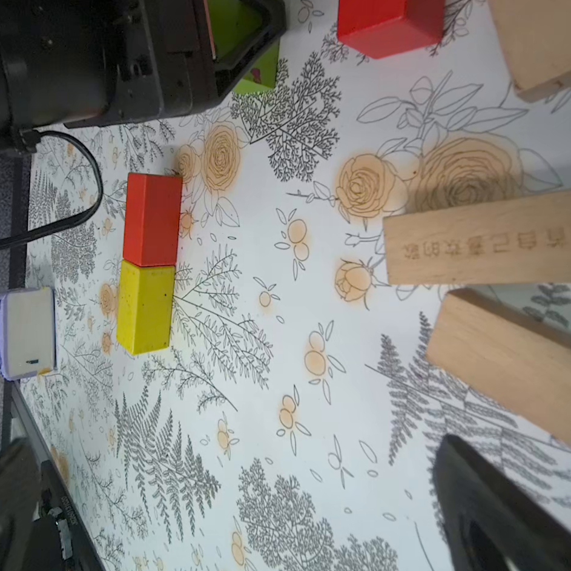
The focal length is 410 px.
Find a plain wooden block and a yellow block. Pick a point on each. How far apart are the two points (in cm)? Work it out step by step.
Plain wooden block: pixel (561, 45), depth ~ 11.5 cm
Yellow block: pixel (146, 282), depth ~ 28.7 cm
Offset across the image ~ 17.5 cm
Depth offset = 28.7 - 11.5 = 17.2 cm
Total distance = sqrt(offset across the image**2 + depth offset**2) = sqrt(17.5**2 + 17.2**2) = 24.5 cm
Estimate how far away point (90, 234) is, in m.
0.430
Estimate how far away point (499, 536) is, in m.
0.074
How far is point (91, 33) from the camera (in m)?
0.146
